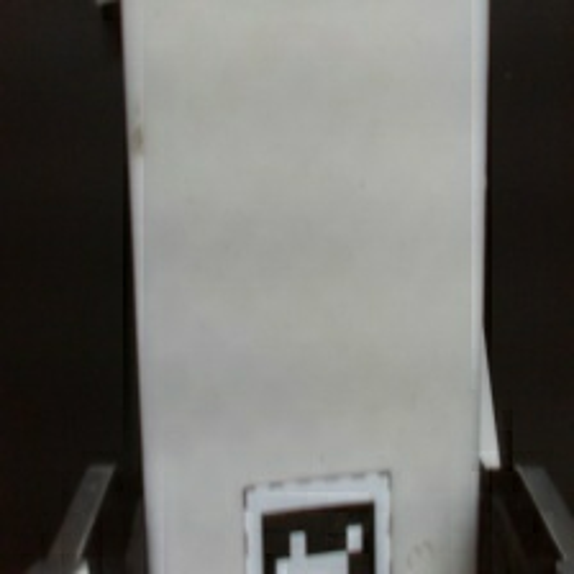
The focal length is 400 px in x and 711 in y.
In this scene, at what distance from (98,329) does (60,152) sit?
2.32 inches

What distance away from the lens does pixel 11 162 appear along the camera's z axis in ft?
0.74

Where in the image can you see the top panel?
[303,244]

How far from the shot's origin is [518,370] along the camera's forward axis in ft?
0.81

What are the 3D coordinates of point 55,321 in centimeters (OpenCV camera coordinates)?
(-13.4, 1.3, 23.1)

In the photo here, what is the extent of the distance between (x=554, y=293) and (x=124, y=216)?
25.5cm

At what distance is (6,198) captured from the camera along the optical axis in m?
0.23

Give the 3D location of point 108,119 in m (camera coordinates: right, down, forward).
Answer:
(-0.101, -0.051, 0.226)

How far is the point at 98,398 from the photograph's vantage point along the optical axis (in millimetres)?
234

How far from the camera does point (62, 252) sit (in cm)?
22.9

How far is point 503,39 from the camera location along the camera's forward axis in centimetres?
23.6

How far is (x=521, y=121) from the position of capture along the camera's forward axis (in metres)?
0.24

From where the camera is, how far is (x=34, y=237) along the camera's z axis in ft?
0.75

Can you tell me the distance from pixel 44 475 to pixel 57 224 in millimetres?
82

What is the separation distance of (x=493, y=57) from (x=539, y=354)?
104mm
